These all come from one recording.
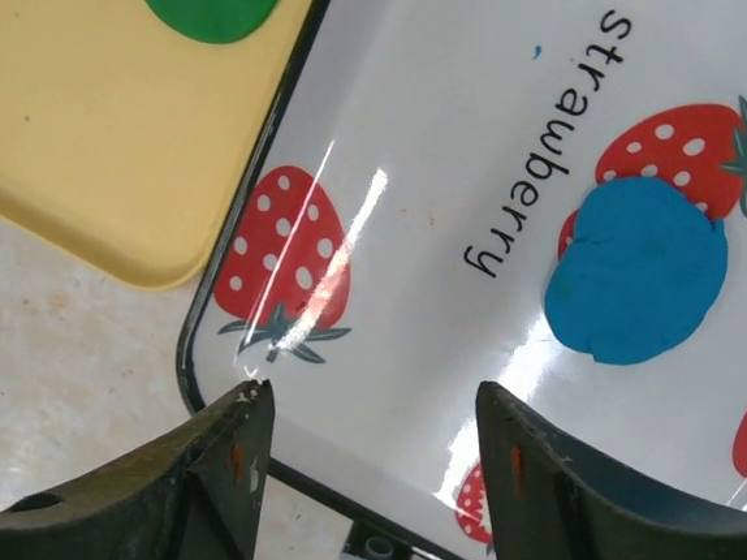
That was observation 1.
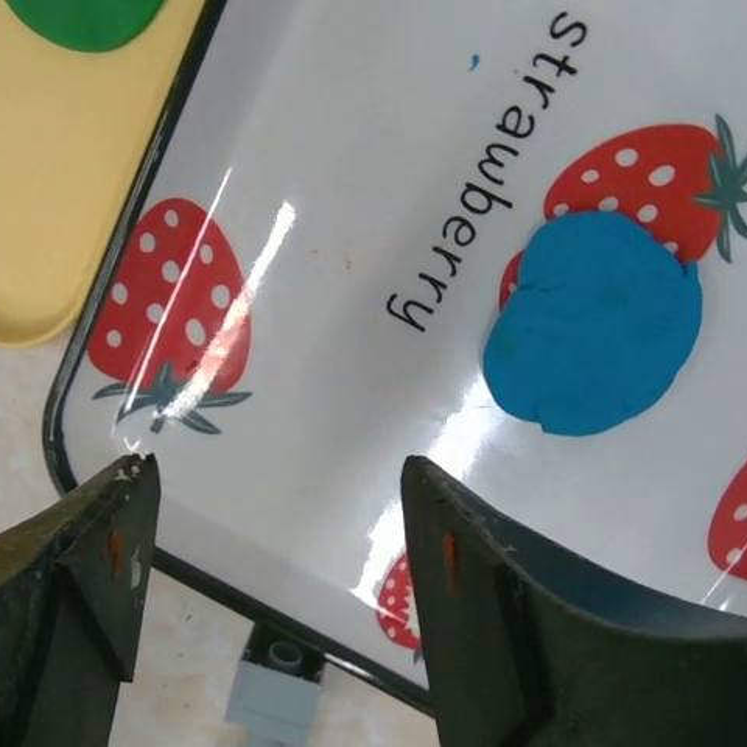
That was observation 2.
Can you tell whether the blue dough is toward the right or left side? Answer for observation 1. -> right
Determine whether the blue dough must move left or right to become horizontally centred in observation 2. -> left
